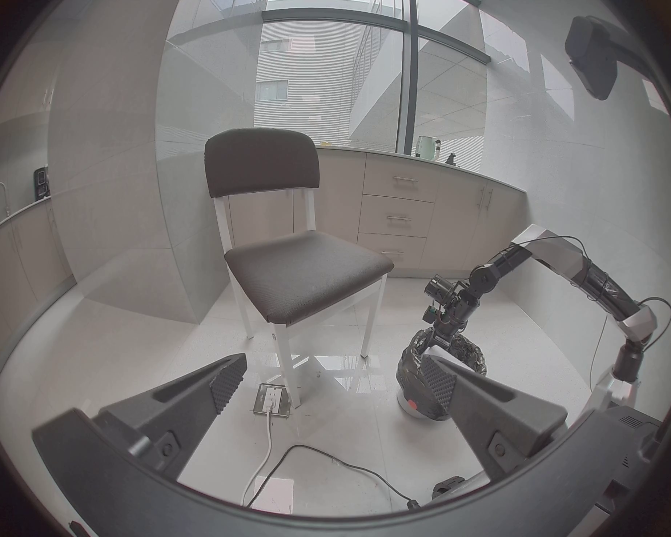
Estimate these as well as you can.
Depth to pixel (285, 173), please.
It's 56.6 cm away.
For this image, determine the depth of pixel (362, 115).
Depth: 119.4 cm.
From this vantage point, how far off is pixel (323, 140)?
Depth: 128.8 cm.
Tell me which of pixel (396, 187) and pixel (393, 109) is more distant from the lens.
That would be pixel (393, 109).
Work out how far pixel (381, 224) is from the camera's viewpoint.
I'd estimate 106.2 cm.
